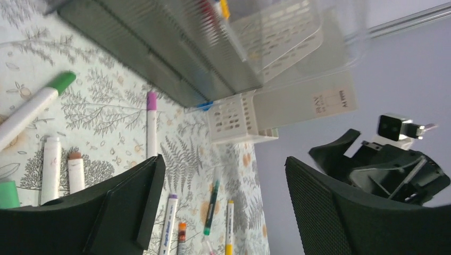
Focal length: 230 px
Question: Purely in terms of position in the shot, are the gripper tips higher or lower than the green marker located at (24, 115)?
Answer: The gripper tips are lower in the shot.

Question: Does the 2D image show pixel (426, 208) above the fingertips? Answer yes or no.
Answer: No.

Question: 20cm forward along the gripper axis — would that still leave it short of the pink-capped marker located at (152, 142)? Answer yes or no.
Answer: no

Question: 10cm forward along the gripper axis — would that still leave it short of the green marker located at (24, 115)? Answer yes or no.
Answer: no

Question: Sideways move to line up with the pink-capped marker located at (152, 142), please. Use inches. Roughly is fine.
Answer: Approximately 4in to the left.

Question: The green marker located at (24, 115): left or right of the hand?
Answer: Left, as far as I can tell.

